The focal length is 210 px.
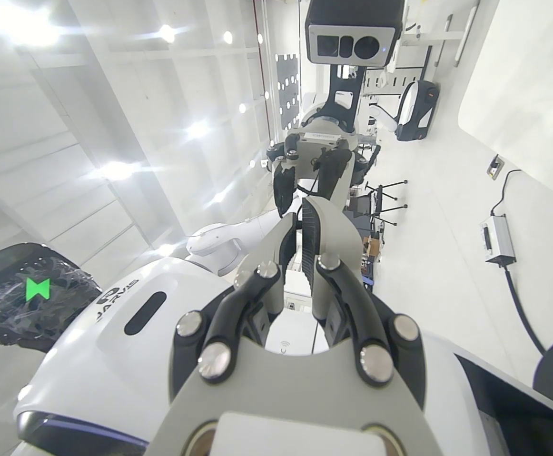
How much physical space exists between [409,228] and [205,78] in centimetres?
479.2

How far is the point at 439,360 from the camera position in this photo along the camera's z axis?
0.278m

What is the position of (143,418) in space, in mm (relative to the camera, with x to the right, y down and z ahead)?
(-168, 242, 314)

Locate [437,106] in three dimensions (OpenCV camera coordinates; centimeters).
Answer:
(183.3, -137.8, 211.9)

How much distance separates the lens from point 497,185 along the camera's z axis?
1.155 meters

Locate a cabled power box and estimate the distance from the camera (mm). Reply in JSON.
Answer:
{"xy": [498, 240], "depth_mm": 1036}

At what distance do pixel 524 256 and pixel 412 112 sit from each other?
198.9 cm

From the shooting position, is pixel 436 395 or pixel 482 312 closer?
pixel 436 395

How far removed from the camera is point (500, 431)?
41.4 centimetres

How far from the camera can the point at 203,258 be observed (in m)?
0.566

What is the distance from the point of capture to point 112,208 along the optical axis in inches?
145.97

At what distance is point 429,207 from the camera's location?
207.7 cm

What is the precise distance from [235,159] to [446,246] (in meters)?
4.933

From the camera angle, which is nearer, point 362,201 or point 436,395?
point 436,395

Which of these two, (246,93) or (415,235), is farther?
(246,93)

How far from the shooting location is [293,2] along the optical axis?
5.463 m

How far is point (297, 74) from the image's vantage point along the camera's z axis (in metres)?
6.152

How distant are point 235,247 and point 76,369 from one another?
33.1 centimetres
